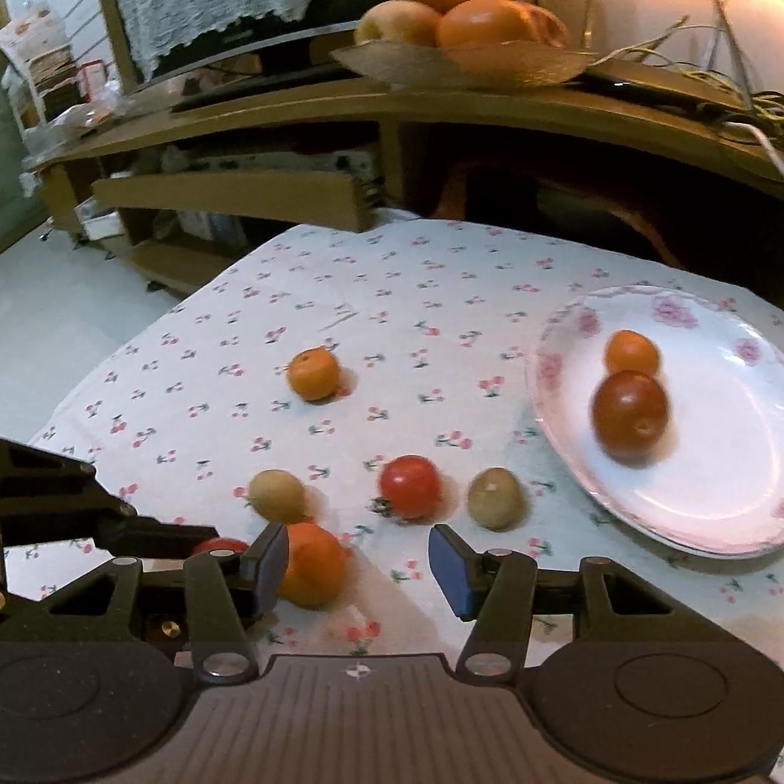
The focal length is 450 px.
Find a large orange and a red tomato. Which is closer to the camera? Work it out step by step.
Large orange: pixel (318, 559), depth ≈ 16.8 cm
Red tomato: pixel (409, 483), depth ≈ 19.0 cm
Compare the depths: 16.8 < 19.0
Closer: large orange
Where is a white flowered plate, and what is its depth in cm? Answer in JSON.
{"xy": [734, 480], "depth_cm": 16.5}
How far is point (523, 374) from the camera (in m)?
0.246
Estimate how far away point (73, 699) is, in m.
0.041
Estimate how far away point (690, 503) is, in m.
0.167
